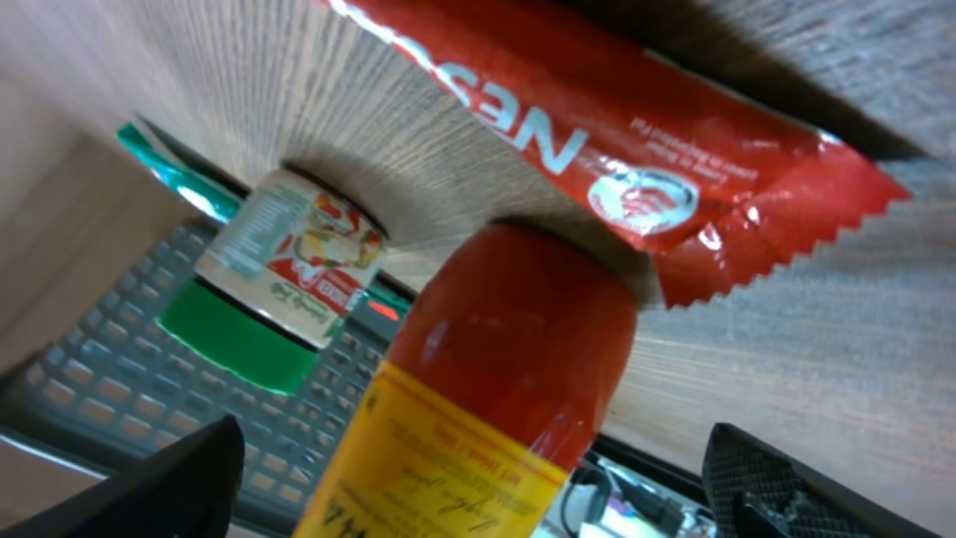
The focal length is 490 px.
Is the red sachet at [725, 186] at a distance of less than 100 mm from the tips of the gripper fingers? yes
